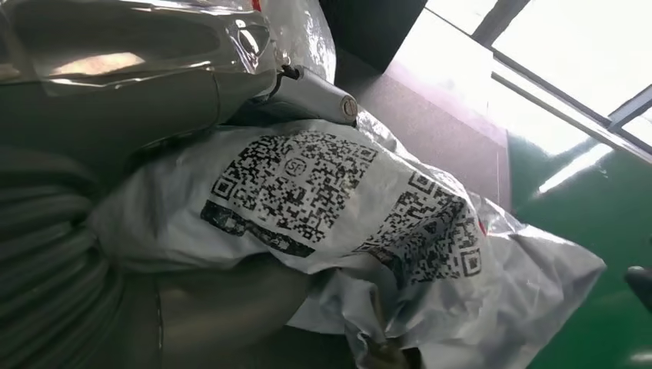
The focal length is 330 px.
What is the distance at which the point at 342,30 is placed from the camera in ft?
1.00
